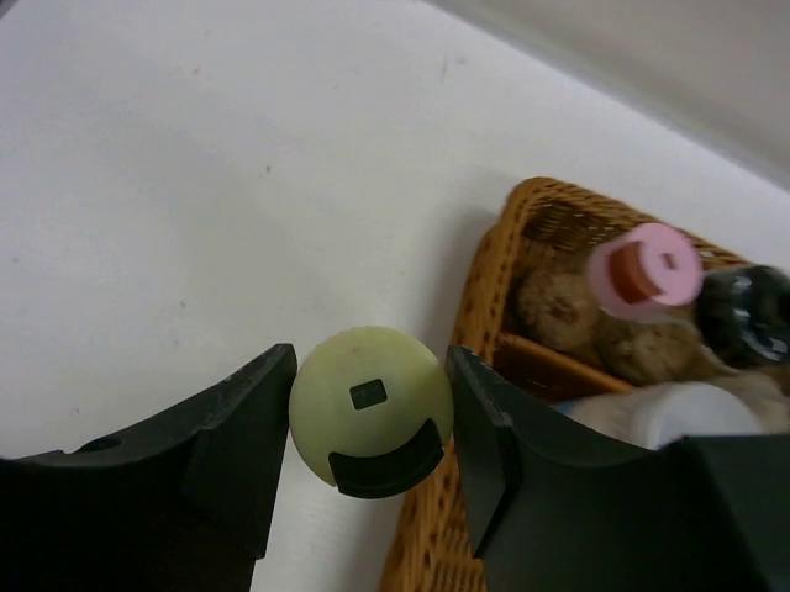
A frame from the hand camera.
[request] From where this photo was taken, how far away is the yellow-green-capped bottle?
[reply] 0.129 m
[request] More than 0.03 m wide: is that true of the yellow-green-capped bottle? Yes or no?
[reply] yes
